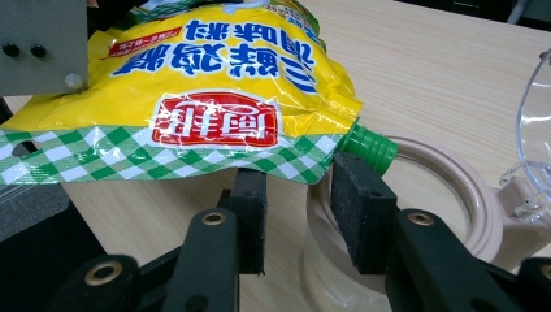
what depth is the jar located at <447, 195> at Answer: 0.136 metres
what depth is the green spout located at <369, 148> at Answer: 0.098 metres
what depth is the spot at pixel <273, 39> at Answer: 0.133 metres
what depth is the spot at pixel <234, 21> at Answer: 0.138 metres
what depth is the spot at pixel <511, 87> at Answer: 0.329 metres
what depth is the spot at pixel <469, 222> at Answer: 0.123 metres
